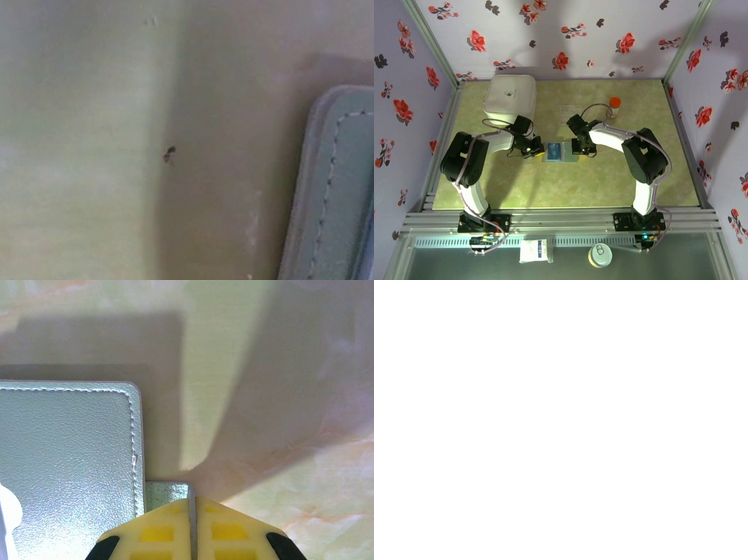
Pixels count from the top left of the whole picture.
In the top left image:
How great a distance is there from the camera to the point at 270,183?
77 mm

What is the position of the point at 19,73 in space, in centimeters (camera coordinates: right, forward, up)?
(-1.6, 6.1, 0.6)

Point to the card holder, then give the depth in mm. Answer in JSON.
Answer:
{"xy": [327, 227], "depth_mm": 81}

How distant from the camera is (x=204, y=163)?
7.2 cm

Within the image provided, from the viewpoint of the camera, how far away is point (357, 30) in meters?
0.08

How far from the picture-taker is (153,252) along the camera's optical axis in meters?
0.07

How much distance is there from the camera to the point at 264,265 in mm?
81

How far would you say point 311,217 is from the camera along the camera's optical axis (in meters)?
0.08

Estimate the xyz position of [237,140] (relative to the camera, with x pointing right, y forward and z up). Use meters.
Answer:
(0.007, 0.073, 0.000)

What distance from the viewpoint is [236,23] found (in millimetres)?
69

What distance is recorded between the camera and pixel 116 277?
0.234 ft
